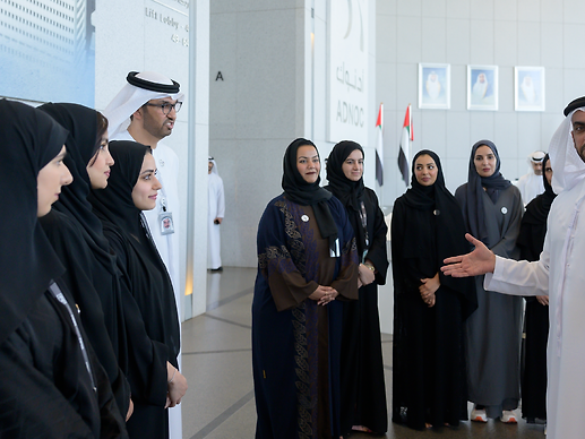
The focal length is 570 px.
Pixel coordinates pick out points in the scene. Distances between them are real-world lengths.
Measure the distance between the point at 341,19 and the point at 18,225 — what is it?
27.2 feet

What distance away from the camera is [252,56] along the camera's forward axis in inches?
323

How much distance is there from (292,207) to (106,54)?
2280 mm

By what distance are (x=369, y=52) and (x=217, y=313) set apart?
21.8 feet

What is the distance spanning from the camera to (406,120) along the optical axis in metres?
12.0

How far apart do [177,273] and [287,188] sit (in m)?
0.73

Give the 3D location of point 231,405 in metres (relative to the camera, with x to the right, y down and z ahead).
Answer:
(-0.38, 1.18, 3.64)

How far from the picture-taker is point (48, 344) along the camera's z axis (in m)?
1.16

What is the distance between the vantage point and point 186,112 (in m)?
5.83

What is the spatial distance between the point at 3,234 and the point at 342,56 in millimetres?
8215

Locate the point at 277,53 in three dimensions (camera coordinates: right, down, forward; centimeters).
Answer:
(-20, -230, 796)

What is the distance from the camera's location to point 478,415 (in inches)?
132

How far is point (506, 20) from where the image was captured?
516 inches

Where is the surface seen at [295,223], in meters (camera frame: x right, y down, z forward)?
(0.02, 0.02, 2.95)

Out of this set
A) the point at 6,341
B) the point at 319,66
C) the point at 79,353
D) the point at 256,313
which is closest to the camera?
the point at 6,341

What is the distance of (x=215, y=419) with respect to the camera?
11.3ft

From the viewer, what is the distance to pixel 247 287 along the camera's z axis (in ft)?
24.3

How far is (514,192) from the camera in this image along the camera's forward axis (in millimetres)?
3529

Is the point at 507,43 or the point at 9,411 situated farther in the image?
the point at 507,43

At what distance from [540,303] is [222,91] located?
6353mm

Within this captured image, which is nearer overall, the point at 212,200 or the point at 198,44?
the point at 198,44

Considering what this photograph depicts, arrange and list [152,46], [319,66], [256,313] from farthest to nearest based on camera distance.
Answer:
[319,66], [152,46], [256,313]

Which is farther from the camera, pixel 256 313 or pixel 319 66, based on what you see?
pixel 319 66
